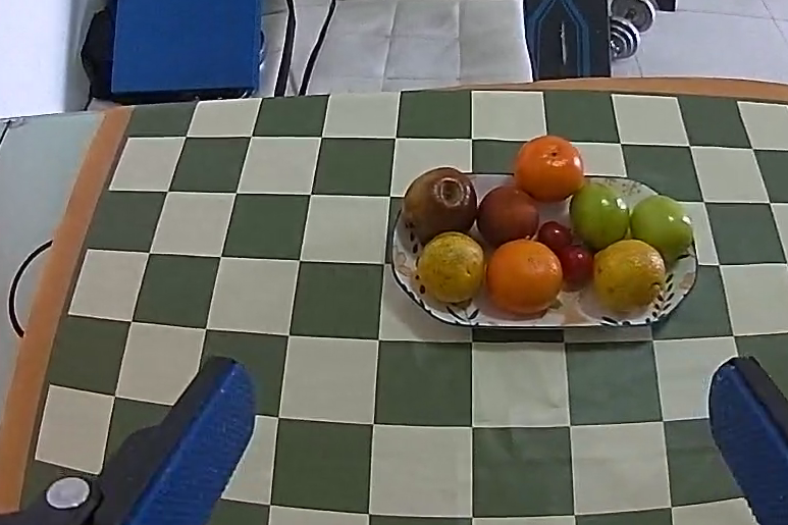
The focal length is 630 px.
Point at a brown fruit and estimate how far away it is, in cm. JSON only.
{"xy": [440, 202], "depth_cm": 53.2}
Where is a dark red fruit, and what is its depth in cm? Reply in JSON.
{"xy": [507, 213], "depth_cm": 54.3}
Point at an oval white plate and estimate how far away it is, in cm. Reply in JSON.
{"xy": [664, 302], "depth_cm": 53.4}
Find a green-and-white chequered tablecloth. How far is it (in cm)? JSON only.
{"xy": [474, 514], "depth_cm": 44.0}
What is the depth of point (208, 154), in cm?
64.0
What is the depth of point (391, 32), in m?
1.23
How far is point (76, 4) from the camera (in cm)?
104.3
